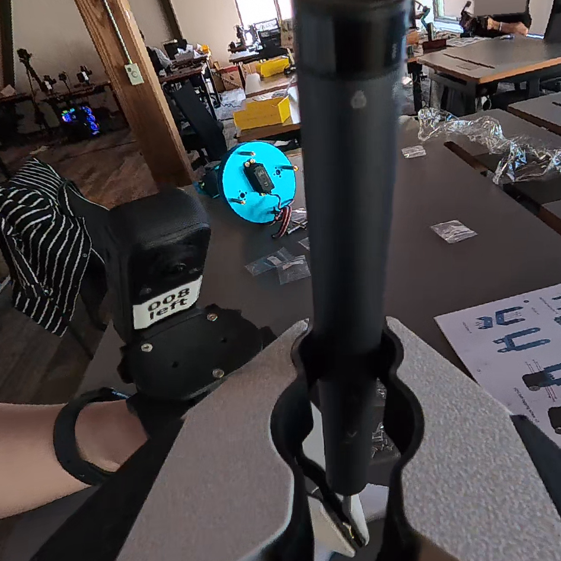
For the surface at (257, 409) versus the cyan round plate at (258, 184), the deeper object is the cyan round plate at (258, 184).
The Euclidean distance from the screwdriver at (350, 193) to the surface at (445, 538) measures 57 millimetres.
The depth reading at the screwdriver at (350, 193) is 83 millimetres.
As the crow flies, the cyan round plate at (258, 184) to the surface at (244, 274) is 169 millimetres.
